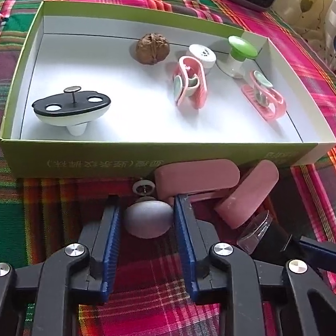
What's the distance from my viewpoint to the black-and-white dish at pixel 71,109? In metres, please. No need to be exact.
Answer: 0.13
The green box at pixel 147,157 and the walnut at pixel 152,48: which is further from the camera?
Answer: walnut
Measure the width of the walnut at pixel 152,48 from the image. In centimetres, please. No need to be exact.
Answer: 3
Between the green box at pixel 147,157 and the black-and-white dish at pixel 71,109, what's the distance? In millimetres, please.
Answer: 48
